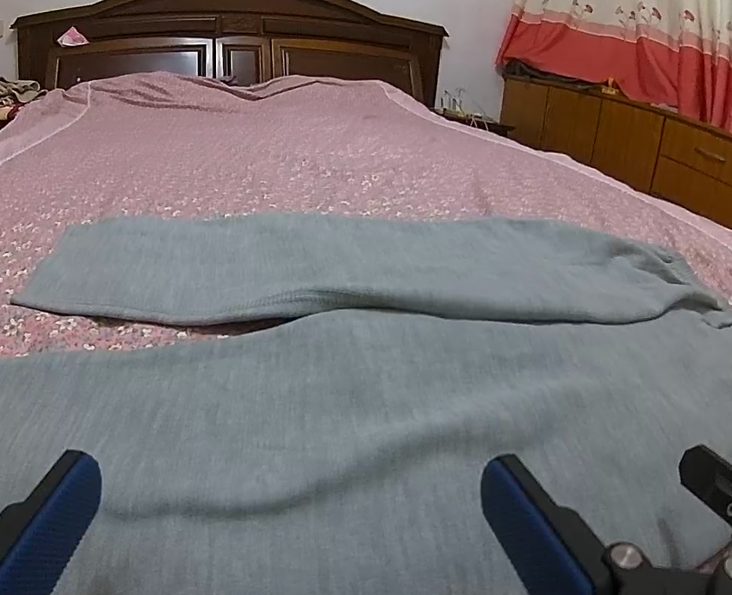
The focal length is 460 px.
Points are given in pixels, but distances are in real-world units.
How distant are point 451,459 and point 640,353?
0.17 m

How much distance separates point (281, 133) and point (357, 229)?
0.54 metres

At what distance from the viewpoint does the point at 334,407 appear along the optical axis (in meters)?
0.19

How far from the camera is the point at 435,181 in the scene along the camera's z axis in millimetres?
590

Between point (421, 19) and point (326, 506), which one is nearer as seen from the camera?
point (326, 506)

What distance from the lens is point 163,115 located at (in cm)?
106.3

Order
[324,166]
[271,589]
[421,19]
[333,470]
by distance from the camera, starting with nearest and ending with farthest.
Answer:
[271,589] → [333,470] → [324,166] → [421,19]

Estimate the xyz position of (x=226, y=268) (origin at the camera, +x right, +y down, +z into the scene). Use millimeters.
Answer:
(-92, -20, 299)

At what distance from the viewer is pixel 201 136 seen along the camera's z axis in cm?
76.5

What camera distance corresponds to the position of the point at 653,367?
0.25 metres

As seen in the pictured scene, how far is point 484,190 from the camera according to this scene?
579 millimetres

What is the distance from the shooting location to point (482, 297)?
0.28m

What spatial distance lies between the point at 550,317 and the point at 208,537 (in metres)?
0.24

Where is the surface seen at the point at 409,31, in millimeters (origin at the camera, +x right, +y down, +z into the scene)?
(254, -1286, 2005)

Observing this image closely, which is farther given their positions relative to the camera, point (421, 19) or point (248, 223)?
point (421, 19)

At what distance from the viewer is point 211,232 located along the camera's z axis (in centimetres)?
35.7

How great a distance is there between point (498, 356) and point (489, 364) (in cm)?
1.1

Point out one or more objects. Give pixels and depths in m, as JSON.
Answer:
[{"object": "bed", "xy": [232, 163], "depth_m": 0.588}, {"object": "grey pants", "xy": [308, 472], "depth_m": 0.162}]
